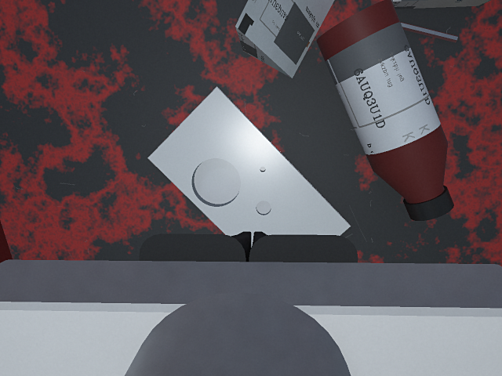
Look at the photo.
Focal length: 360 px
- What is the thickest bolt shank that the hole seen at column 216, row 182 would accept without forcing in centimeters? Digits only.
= 3.8
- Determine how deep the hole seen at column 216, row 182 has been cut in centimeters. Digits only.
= 0.9
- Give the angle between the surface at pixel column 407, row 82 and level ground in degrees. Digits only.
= 20
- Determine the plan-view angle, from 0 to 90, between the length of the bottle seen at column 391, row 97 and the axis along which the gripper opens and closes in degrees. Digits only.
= 64
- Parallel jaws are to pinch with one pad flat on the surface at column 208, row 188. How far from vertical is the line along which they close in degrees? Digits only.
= 0
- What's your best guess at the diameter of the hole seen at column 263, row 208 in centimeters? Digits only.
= 1.2
